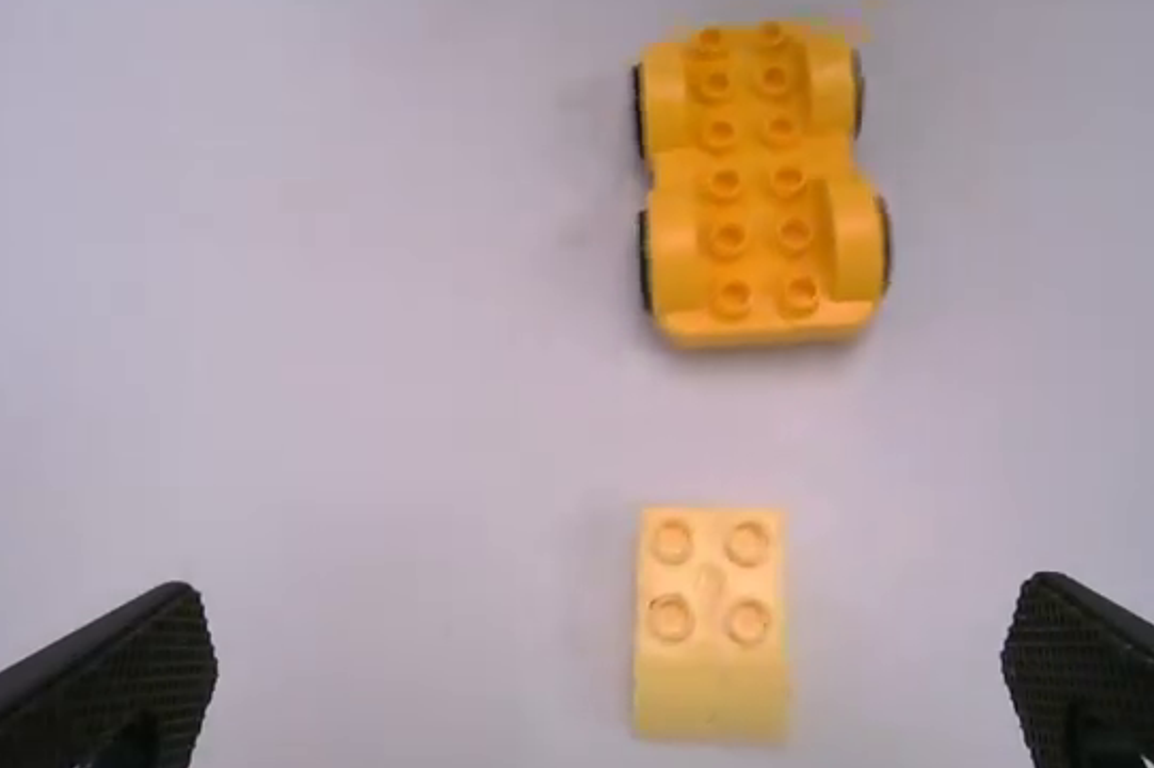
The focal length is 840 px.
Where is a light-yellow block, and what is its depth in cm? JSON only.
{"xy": [711, 624], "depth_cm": 17.3}
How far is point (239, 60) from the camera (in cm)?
28.0
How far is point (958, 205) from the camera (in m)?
0.228
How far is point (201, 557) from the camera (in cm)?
21.3
